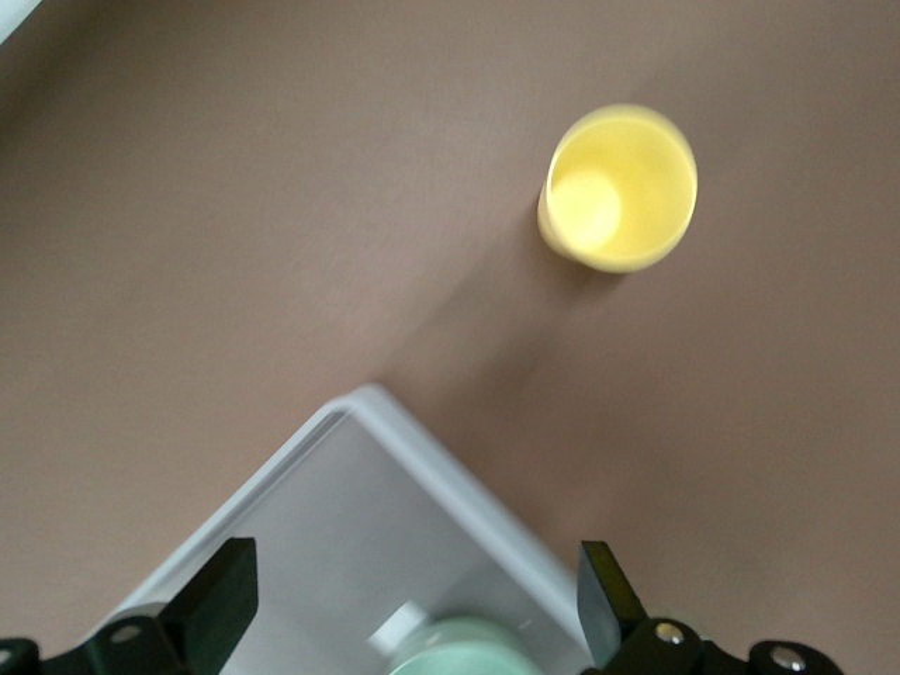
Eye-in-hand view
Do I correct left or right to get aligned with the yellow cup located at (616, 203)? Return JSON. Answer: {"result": "right"}
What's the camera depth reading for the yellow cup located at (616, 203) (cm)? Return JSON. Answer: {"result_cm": 34.6}
